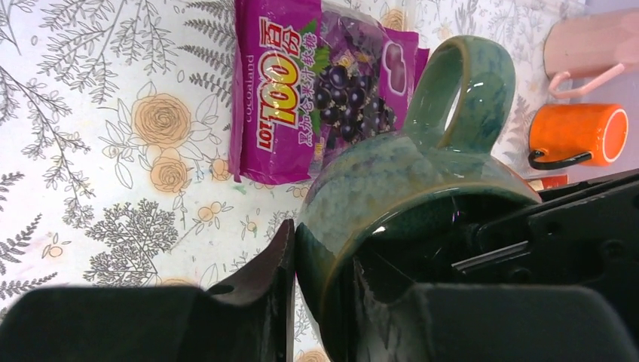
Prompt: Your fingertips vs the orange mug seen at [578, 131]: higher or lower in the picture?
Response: lower

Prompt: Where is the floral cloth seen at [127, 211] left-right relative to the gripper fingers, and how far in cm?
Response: 14.5 left

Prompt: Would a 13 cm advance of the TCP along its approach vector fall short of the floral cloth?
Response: no

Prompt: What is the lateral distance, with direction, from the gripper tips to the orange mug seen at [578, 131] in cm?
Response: 33.7 right

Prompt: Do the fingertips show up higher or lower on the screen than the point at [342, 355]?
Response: higher

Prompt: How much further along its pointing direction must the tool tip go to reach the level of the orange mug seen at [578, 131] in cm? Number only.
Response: 24.4

